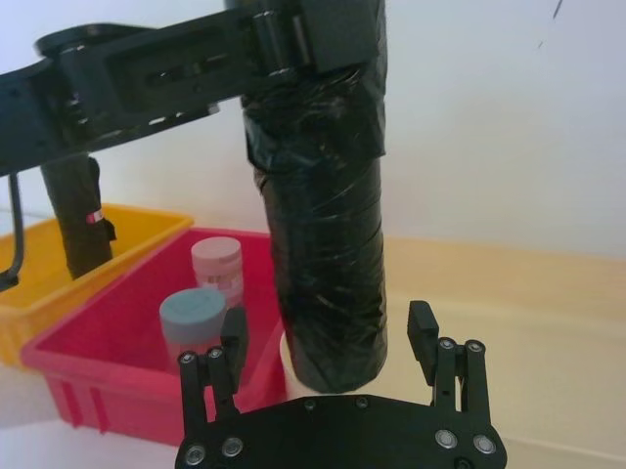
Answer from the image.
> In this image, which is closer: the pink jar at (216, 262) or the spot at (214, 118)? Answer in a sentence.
Of the pink jar at (216, 262) and the spot at (214, 118), the camera is closer to the pink jar at (216, 262).
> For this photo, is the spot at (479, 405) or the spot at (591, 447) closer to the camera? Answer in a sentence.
Weighing the spot at (479, 405) against the spot at (591, 447) for camera distance, the nearer is the spot at (479, 405).
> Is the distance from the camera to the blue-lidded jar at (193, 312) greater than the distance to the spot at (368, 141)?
yes
